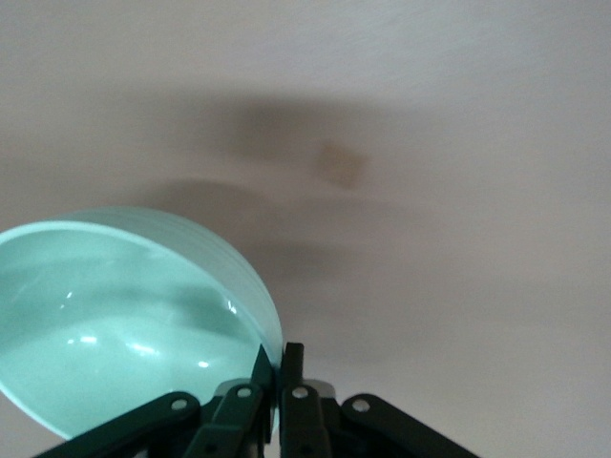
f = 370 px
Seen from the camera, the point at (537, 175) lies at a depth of 9 inches.
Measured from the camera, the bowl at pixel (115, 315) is 7 inches away.
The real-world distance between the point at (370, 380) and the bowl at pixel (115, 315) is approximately 8 inches.
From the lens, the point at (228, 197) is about 9 inches away.
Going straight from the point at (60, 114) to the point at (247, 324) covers 7 inches.
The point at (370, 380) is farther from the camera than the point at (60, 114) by 3 inches.
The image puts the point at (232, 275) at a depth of 5 inches.
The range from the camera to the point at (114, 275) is 7 inches.
